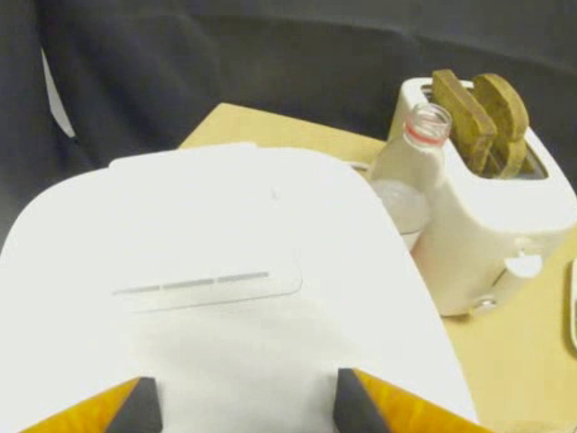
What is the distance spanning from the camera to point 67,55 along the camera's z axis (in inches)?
18.63

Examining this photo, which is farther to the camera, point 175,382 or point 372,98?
point 372,98

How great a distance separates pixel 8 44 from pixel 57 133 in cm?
20.9

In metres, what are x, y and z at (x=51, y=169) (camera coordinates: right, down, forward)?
(-0.422, -0.097, 0.628)

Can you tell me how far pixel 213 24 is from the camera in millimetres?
422

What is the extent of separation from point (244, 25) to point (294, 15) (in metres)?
0.061

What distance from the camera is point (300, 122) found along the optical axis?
53.0 centimetres

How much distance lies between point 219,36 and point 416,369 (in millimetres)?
441

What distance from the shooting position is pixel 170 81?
0.493 m

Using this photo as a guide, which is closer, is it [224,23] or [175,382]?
[175,382]

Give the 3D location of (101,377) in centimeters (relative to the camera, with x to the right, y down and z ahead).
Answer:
(-7.8, 8.0, 14.7)

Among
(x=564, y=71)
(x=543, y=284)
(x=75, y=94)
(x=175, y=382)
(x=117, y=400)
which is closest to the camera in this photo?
(x=117, y=400)

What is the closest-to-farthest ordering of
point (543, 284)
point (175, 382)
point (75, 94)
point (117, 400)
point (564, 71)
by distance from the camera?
point (117, 400)
point (175, 382)
point (564, 71)
point (543, 284)
point (75, 94)

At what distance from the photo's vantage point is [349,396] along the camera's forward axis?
13.6 cm

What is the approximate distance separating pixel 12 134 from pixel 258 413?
2.032ft

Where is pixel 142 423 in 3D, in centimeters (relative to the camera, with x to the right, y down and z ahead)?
(-4.9, 8.4, 11.9)

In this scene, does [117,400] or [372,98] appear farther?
[372,98]

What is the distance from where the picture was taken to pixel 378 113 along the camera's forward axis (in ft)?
1.565

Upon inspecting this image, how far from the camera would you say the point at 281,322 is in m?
0.172

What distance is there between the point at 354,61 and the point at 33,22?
454 mm

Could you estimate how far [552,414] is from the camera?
0.346 meters

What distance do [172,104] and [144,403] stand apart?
1.586 feet

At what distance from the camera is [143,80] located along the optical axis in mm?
497
